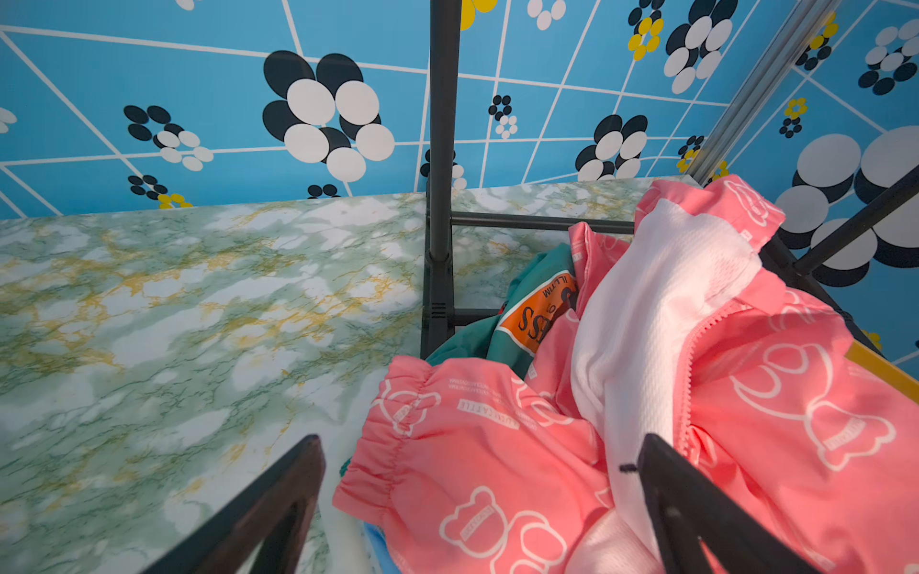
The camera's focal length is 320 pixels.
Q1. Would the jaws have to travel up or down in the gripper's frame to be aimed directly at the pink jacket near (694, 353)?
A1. down

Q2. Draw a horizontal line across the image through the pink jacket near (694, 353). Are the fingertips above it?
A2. no

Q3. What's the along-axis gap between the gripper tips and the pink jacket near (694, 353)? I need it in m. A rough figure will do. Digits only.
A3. 0.08

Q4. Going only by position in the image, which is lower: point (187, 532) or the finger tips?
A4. point (187, 532)

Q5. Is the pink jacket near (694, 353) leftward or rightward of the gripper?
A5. right

